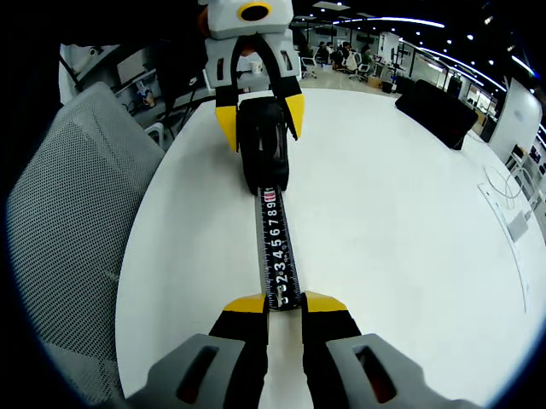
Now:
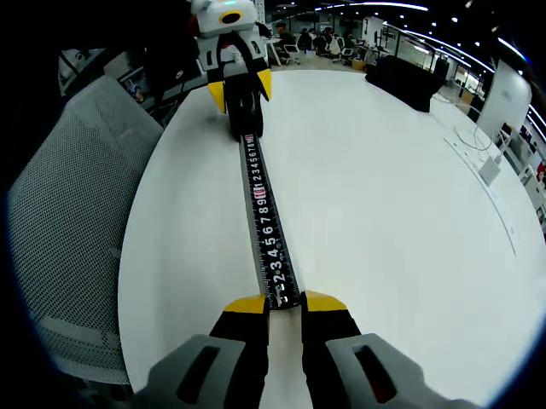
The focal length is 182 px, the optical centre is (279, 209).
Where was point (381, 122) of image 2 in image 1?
[421, 169]
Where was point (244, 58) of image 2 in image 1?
[269, 73]
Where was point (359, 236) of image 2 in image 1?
[394, 341]
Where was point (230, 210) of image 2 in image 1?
hidden
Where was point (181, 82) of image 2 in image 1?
[192, 90]
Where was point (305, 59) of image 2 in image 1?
[322, 73]
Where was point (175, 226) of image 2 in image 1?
[175, 310]
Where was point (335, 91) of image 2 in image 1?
[367, 121]
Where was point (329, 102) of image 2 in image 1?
[364, 138]
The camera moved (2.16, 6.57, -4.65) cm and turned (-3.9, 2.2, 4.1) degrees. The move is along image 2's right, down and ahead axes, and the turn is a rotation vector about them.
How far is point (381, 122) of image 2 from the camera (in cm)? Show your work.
Match in image 1: (421, 169)
Lens distortion: too large to triangulate
Depth by eye ≈ 26.0 cm
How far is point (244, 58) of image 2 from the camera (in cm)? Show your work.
Match in image 1: (269, 73)
Lens distortion: too large to triangulate
Depth by eye ≈ 18.3 cm
